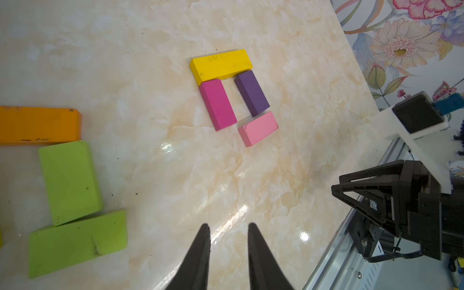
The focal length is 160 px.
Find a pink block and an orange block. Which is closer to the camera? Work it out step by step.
Pink block: at (221, 114), depth ~ 20.7 cm
Orange block: at (37, 125), depth ~ 13.1 cm
Comparison: 13.1 < 20.7
Answer: orange block
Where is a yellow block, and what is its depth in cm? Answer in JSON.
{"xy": [223, 65], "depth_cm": 22.2}
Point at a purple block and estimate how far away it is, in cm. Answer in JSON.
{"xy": [247, 83], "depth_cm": 23.7}
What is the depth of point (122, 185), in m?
0.16
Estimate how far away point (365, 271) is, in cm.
30.2
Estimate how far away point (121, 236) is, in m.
0.14
